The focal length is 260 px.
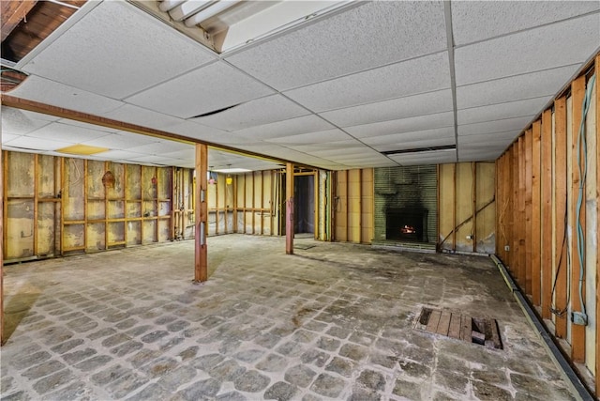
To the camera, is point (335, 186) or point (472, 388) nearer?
point (472, 388)

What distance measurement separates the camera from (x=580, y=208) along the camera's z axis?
213 centimetres

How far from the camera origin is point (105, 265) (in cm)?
546

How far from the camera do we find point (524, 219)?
370cm

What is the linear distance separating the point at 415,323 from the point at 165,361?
251cm

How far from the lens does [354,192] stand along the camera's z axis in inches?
330

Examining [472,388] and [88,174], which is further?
[88,174]

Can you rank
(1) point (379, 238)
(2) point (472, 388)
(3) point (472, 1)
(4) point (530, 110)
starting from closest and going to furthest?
(3) point (472, 1)
(2) point (472, 388)
(4) point (530, 110)
(1) point (379, 238)

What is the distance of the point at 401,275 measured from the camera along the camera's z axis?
4.70 m

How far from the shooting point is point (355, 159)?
20.6 ft

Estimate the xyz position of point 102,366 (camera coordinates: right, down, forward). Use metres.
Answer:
(-1.61, 1.35, 2.13)

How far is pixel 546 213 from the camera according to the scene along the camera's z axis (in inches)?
111

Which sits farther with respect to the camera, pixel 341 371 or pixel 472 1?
pixel 341 371

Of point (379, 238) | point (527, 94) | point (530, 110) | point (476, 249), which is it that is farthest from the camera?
point (379, 238)

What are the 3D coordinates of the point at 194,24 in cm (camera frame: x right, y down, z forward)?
(-62, -103, 153)

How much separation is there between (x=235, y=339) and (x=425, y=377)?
66.1 inches

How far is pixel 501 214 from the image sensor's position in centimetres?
558

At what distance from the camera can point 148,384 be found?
1.93 m

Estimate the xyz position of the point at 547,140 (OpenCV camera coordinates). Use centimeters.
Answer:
(271, -66, 285)

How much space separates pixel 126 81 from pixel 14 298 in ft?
12.3

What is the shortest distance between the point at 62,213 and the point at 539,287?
916cm

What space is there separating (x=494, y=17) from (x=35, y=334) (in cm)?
455

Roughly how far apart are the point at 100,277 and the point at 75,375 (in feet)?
10.2
